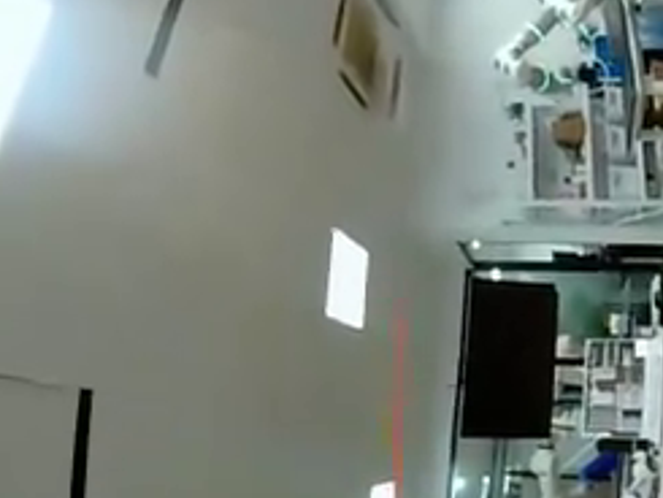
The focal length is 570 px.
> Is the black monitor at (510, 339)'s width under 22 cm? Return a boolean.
False
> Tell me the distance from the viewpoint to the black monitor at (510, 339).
That's 215.8 cm.
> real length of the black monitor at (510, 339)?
I make the black monitor at (510, 339) about 59.6 cm.
